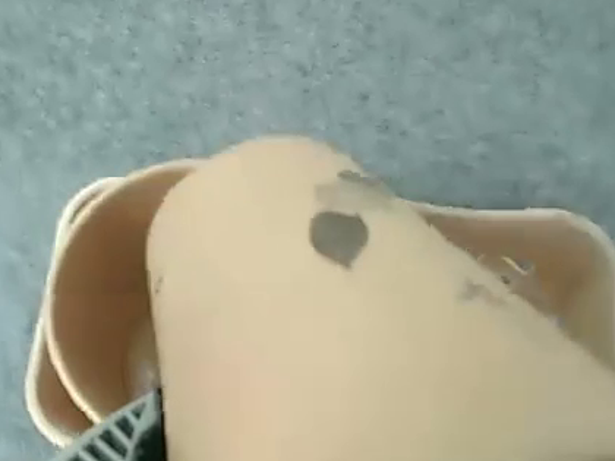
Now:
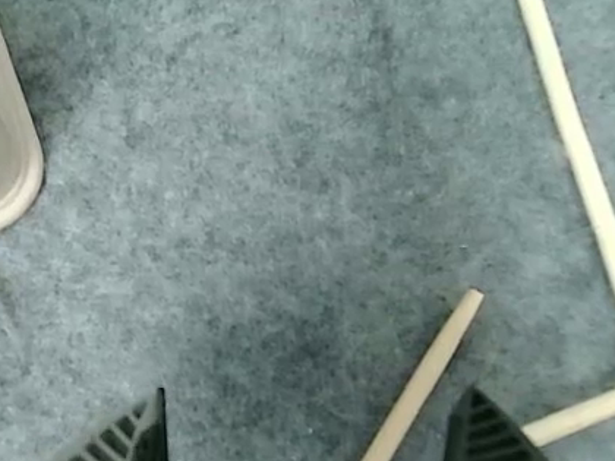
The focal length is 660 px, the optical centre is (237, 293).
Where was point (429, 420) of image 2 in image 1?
out of view
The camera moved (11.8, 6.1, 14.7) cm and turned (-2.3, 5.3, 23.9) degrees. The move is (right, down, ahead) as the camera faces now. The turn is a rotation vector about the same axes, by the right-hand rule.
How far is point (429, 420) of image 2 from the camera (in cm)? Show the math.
Match in image 1: out of view, so can't triangulate
Depth ≈ 15.8 cm
